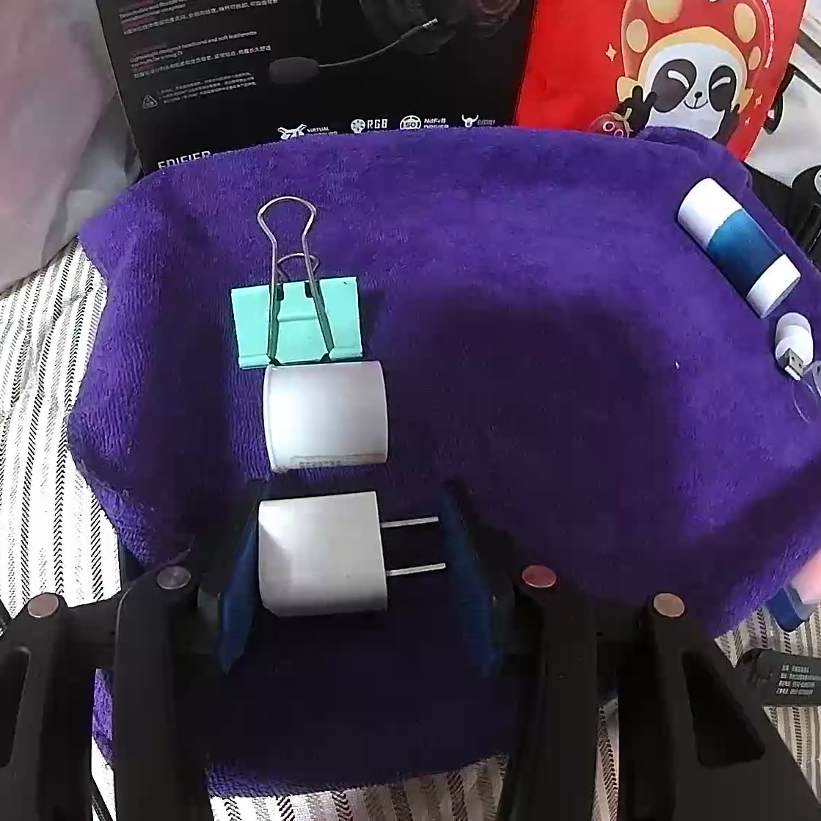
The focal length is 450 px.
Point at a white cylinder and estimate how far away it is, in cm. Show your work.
Position in the image: (326, 414)
Endpoints: (263, 420), (387, 412)
Size in pixels = sqrt((387 - 263)^2 + (420 - 412)^2) = 124 px
Actual size: about 3.1 cm
Depth = focal length * actual size / size in pixels = 450 * 3.1 / 124 = 11.2 cm
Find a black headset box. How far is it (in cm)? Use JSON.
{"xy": [318, 0], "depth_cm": 14.6}
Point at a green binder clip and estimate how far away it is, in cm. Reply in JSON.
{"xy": [296, 323], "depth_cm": 14.3}
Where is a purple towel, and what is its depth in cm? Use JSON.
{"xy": [546, 381], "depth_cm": 14.5}
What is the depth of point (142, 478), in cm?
9.7
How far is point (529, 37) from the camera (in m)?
0.172
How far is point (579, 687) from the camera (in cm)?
4.8
